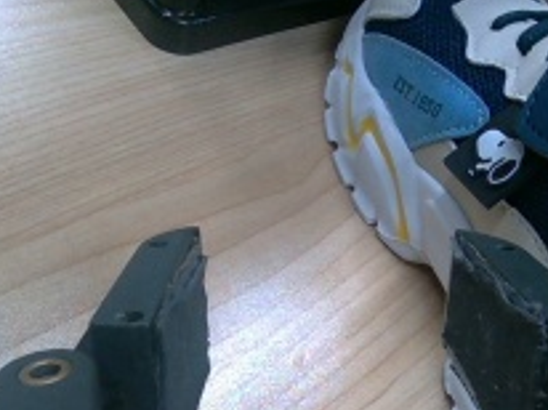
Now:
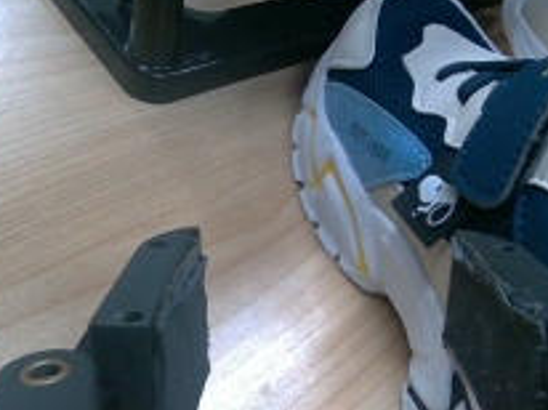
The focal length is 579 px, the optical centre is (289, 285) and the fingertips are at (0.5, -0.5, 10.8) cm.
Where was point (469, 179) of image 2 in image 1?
[540, 132]
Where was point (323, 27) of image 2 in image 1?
out of view
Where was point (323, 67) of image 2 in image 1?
[359, 21]
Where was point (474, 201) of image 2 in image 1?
[547, 155]
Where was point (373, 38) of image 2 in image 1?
out of view
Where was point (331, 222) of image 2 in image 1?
[368, 185]
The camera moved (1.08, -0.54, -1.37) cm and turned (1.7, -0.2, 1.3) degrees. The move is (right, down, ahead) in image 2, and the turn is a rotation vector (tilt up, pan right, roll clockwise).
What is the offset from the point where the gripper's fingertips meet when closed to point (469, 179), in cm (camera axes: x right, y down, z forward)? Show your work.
In image 1: (540, 132)
Lens distortion: small
Corrected for the turn = (540, 132) rotated by (-1.7, 0.2, -1.3) degrees = (537, 144)
Parallax in x = 537 − 469 = 68 px
Pixels from centre = 537 − 289 = 248 px
Depth = (focal length × move right − pixels from centre × move ahead) ÷ parallax = (579 × 1.08 − 248 × (-1.37)) ÷ 68 = (625.32 − (-339.76)) ÷ 68 = 965.08 ÷ 68 = 14.2 cm
Right of the camera = (x − centre x) × depth ÷ focal length = (469 − 289) × 14.2 ÷ 579 = 4.4 cm
Down from the camera = (y − centre y) × depth ÷ focal length = (179 − 285) × 14.2 ÷ 579 = -2.6 cm
Offset = (right, down, depth) − fingertips = (4.4, -2.6, 14.2) − (0.5, -0.5, 10.8) = (3.9, -2.1, 3.4) cm
Between the fingers? no
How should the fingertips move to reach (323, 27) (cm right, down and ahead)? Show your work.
In image 1: out of view, so can't triangulate
Depth ≈ 25.5 cm
Right of the camera = (x − centre x) × depth ÷ focal length = (323 − 289) × 25.5 ÷ 579 = 1.5 cm
Down from the camera = (y − centre y) × depth ÷ focal length = (27 − 285) × 25.5 ÷ 579 = -11.4 cm
Offset = (right, down, depth) − fingertips = (1.5, -11.4, 25.5) − (0.5, -0.5, 10.8) = (1.0, -10.9, 14.7) cm
Between the fingers? no
